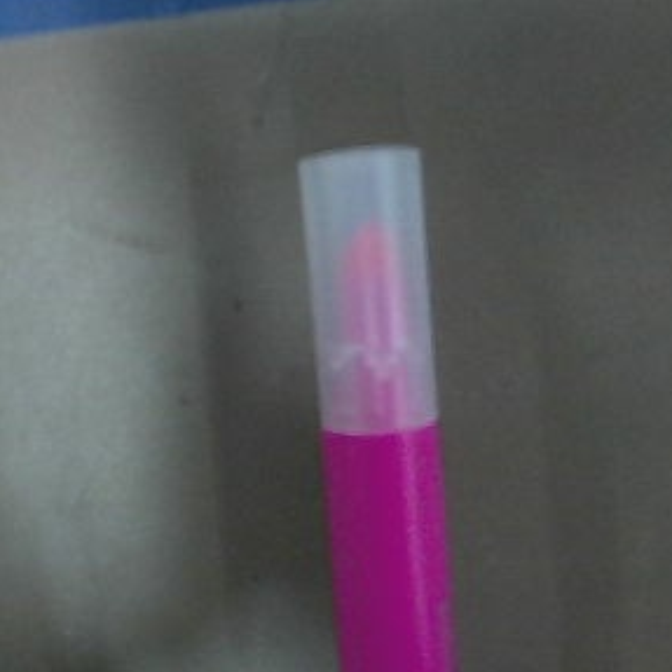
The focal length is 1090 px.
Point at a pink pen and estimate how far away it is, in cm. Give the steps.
Location: (364, 207)
Opposite edges: (331, 546), (446, 538)
Size in pixels = √((446 - 331)² + (546 - 538)²) = 115 px
Physical size ≈ 1.5 cm
Distance from the camera = focal length × physical size / size in pixels = 1090 × 1.5 / 115 = 14.2 cm
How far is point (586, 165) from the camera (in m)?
0.148
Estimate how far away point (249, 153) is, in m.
0.147
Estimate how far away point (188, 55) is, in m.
0.146
